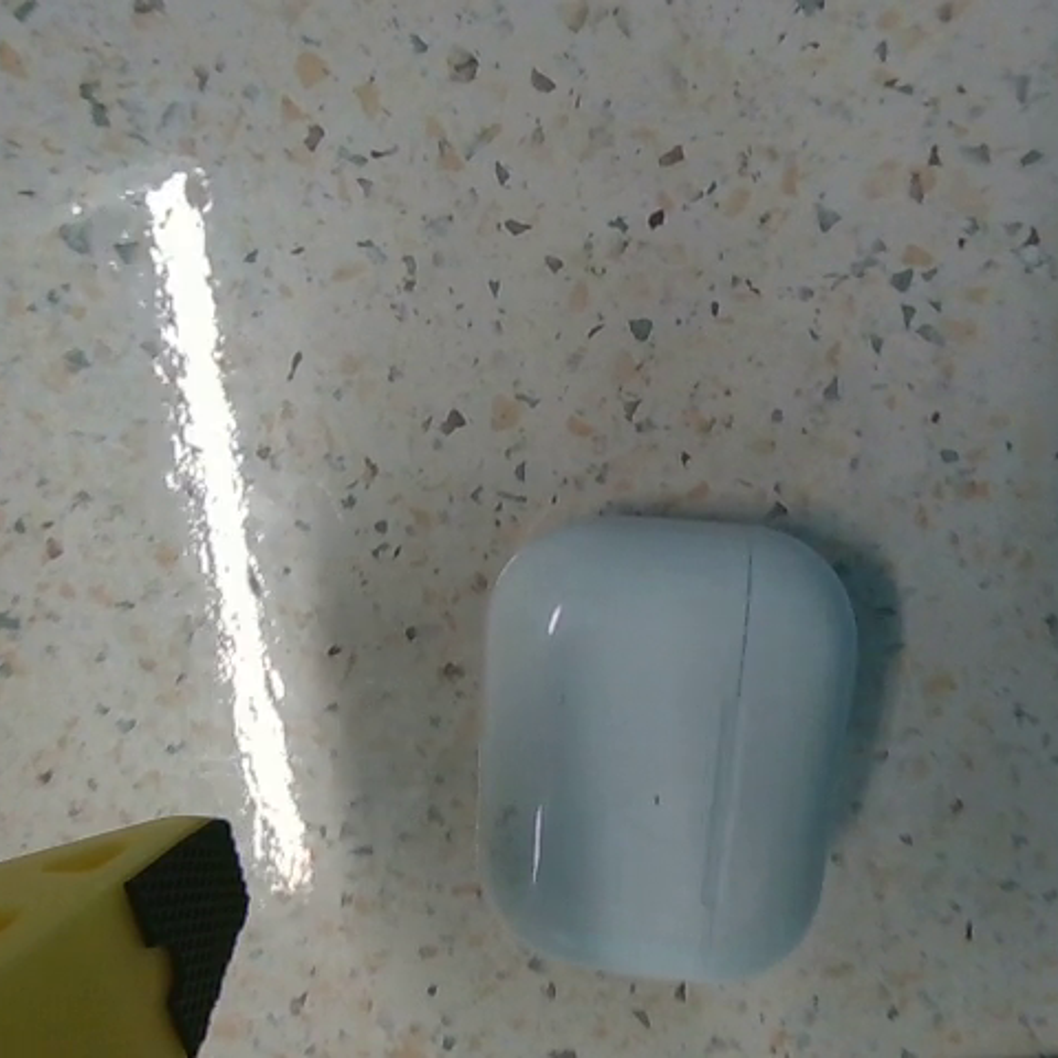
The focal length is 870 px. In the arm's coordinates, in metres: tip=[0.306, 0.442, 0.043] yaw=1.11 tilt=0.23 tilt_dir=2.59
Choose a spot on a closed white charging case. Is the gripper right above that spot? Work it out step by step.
Closed white charging case: at (664, 748)
Where the gripper would land: (649, 790)
Gap right in the picture ≈ 0.002 m
Gap up in the picture ≈ 0.005 m
Picture right, in the arm's axes = (cos(yaw), sin(yaw)) = (cos(1.11), sin(1.11)) = (0.445, 0.896)
Picture up, in the arm's axes = (-sin(yaw), cos(yaw)) = (-0.896, 0.445)
Move = gap right × picture right + gap up × picture up = 0.002 × (0.445, 0.896) + 0.005 × (-0.896, 0.445) = (-0.004, 0.004) m
New position = tip + move = (0.306, 0.442) + (-0.004, 0.004) = (0.302, 0.446) m
Distance to move = √((-0.004)² + 0.004²) = 0.006 m
Lined up (within 0.02 m)? 0.006 < 0.02, so yes
